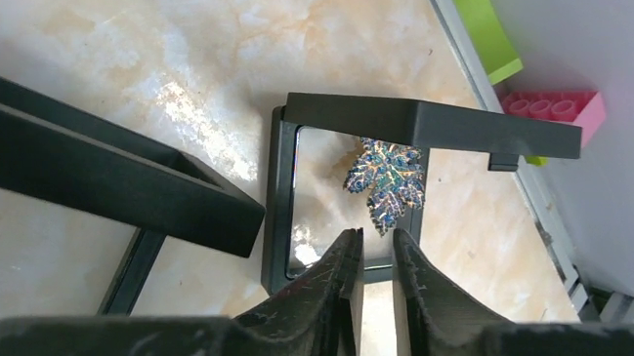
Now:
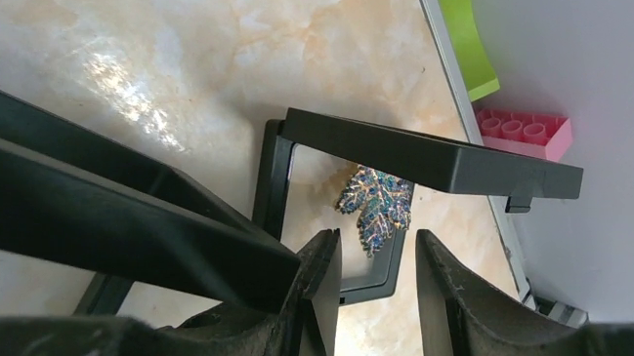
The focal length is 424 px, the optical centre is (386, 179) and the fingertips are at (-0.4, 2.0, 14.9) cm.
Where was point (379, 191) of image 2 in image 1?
[388, 171]
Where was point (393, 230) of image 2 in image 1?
[406, 209]
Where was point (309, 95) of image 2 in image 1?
[312, 82]
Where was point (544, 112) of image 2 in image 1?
[573, 89]
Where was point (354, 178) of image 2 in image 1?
[360, 158]
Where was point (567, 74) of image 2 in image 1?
[590, 46]
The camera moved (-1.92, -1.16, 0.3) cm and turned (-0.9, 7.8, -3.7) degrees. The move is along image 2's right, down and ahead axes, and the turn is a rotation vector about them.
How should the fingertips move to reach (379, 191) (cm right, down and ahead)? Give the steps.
Match in image 1: (388, 171)
Lens distortion: small
With the camera's turn undone = (388, 171) rotated by (0.9, -7.8, 3.7) degrees = (331, 163)
Shift in x = 331 - 379 = -48 px
Pixels from centre = 331 - 386 = -55 px
Depth = (focal length · move right - pixels from centre · move ahead) / shift = (424 · (-1.92) - (-55) · 0.3) / (-48) = (-814.08 - (-16.5)) / (-48) = -797.58 / (-48) = 16.6 cm
Right of the camera = (x - centre x) · depth / focal length = (379 - 386) · 16.6 / 424 = -0.3 cm
Down from the camera = (y - centre y) · depth / focal length = (191 - 179) · 16.6 / 424 = 0.5 cm
From the fingertips = (right, down, depth) - fingertips = (-0.3, 0.5, 16.6) - (-0.4, 2.0, 14.9) = (0.1, -1.5, 1.7) cm
Is that point where the fingertips would close? no
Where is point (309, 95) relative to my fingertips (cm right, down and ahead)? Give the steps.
Match in image 1: (312, 82)
Lens distortion: small
With the camera's turn undone = (312, 82) rotated by (0.9, -7.8, 3.7) degrees = (257, 65)
Shift in x = 257 - 309 = -52 px
Pixels from centre = 257 - 386 = -129 px
Depth = (focal length · move right - pixels from centre · move ahead) / shift = (424 · (-1.92) - (-129) · 0.3) / (-52) = (-814.08 - (-38.7)) / (-52) = -775.38 / (-52) = 14.9 cm
Right of the camera = (x - centre x) · depth / focal length = (309 - 386) · 14.9 / 424 = -2.7 cm
Down from the camera = (y - centre y) · depth / focal length = (95 - 179) · 14.9 / 424 = -3.0 cm
From the fingertips = (right, down, depth) - fingertips = (-2.7, -3.0, 14.9) - (-0.4, 2.0, 14.9) = (-2.3, -5.0, 0.0) cm
Is that point where the fingertips would close? no
